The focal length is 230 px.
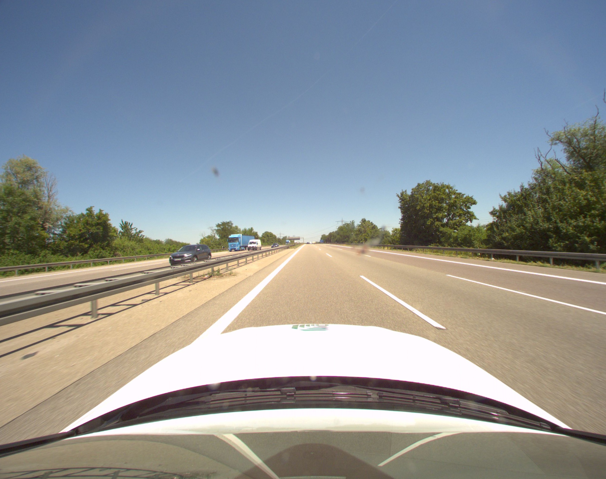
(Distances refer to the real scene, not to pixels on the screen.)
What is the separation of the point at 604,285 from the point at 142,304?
1373 centimetres

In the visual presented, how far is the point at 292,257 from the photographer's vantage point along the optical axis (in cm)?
2129

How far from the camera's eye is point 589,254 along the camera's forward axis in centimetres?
1072

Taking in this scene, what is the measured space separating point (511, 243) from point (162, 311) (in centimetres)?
2149

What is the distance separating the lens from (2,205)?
66.0ft

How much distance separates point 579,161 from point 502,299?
23.3 metres

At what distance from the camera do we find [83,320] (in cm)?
470

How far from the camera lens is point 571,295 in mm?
5990

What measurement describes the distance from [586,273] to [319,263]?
12485 mm

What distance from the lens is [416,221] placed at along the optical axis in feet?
115

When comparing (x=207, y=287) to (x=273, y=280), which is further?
(x=273, y=280)

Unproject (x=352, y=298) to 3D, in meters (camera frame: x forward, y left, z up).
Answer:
(5.88, -1.17, -1.55)

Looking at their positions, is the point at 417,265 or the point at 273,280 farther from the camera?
the point at 417,265

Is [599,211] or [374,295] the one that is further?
[599,211]

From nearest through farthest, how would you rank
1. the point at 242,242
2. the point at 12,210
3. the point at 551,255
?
the point at 551,255 → the point at 12,210 → the point at 242,242

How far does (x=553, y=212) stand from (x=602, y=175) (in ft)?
19.8

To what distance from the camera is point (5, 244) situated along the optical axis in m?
19.8

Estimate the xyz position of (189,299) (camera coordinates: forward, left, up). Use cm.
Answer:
(621, 322, -164)

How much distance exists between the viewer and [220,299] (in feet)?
19.7

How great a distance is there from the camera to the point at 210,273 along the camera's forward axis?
10.6m

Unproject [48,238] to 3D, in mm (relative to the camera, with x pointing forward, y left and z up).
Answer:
(22798, 26033, -26)

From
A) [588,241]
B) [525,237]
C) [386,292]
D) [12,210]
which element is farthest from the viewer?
[12,210]

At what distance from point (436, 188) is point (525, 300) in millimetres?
30549
